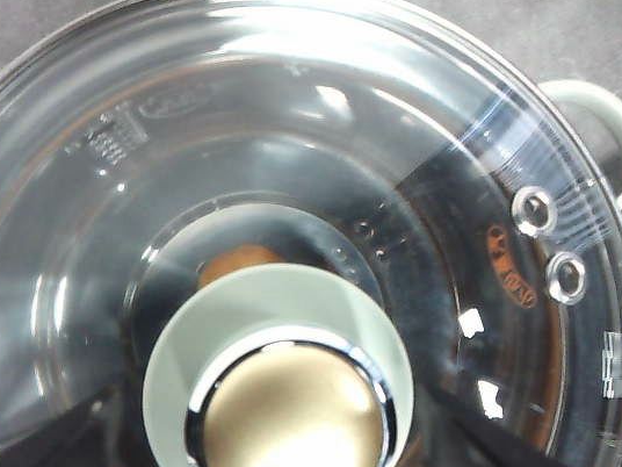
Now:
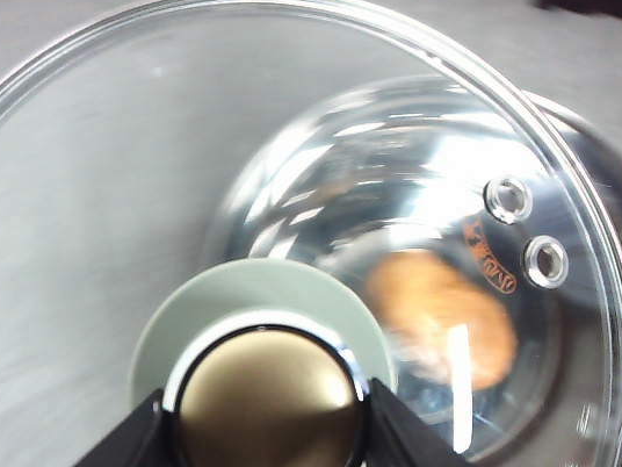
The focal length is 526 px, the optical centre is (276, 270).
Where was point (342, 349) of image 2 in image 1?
moved
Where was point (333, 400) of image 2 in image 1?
moved
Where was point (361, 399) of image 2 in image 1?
on the gripper
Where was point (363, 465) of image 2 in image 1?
on the gripper
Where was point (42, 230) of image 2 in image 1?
out of view
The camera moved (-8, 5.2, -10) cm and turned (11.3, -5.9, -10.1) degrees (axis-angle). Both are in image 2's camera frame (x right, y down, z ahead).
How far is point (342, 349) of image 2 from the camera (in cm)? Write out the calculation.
In image 1: it moved, so can't triangulate
Estimated depth ≈ 11.3 cm
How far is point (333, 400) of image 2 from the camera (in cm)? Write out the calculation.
In image 1: it moved, so can't triangulate
Estimated depth ≈ 10.9 cm
